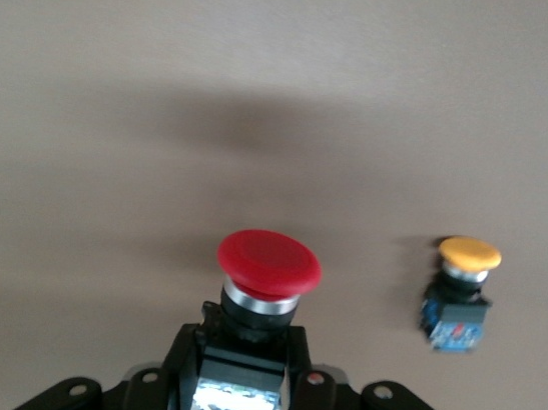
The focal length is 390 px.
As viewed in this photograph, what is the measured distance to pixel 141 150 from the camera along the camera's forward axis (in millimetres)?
262

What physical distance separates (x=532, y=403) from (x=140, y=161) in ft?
1.255

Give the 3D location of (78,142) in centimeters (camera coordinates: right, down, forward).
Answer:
(-13.2, -4.2, 26.0)

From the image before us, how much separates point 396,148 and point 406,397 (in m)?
0.190

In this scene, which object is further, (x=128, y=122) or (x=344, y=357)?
(x=344, y=357)

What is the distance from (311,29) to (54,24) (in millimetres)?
159

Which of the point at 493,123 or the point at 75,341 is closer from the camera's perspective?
the point at 493,123

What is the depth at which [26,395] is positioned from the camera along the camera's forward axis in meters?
0.322

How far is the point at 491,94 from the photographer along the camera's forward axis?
256mm

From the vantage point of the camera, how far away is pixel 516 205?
280 millimetres

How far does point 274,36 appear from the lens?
24.3 cm

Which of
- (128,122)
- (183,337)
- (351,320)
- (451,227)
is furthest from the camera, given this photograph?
(351,320)

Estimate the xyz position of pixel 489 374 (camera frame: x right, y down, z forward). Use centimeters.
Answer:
(18.2, 14.4, 32.5)

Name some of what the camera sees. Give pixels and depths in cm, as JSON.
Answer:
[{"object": "orange-yellow cap", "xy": [470, 253], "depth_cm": 26.7}]

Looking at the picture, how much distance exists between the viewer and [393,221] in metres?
0.281

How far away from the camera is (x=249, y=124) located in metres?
0.259

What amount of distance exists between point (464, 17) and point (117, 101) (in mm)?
227

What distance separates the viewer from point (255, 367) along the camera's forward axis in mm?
144
